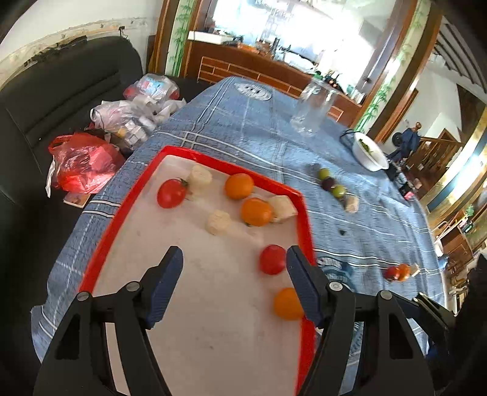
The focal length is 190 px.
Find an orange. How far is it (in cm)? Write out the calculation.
Location: (239, 186)
Edge pixels: (224, 186), (253, 186)
Apparent span = 253 − 224 = 29 px
Actual span ≈ 3.5 cm
Distance = focal length × actual span ÷ apparent span = 190 × 3.5 ÷ 29 = 22.9 cm
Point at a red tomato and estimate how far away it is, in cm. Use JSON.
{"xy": [273, 256], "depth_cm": 17.9}
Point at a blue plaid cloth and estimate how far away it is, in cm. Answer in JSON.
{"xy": [240, 125], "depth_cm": 37.1}
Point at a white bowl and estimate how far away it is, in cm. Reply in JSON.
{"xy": [376, 164], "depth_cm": 41.8}
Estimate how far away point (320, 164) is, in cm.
34.8
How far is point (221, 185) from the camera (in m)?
0.245
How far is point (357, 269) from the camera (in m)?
0.235
